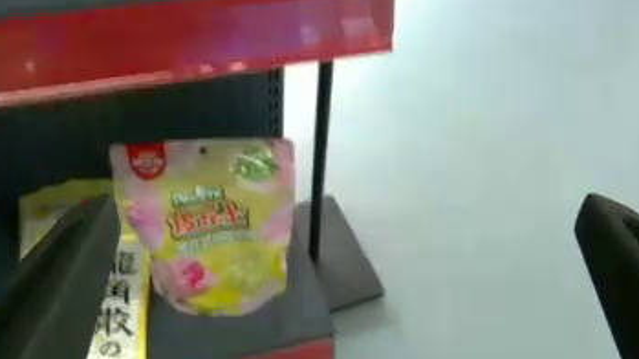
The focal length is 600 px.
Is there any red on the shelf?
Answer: Yes, the shelf has a red edge.
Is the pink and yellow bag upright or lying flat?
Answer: Upright.
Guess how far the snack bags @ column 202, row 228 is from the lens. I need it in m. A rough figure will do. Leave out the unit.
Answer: 0.60
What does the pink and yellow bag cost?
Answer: Can't tell from the photo.
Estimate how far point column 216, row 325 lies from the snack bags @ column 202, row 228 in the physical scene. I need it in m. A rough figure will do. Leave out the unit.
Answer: 0.13
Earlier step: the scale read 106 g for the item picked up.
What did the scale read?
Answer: 106 g.
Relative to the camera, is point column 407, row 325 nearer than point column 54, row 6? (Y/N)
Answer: N.
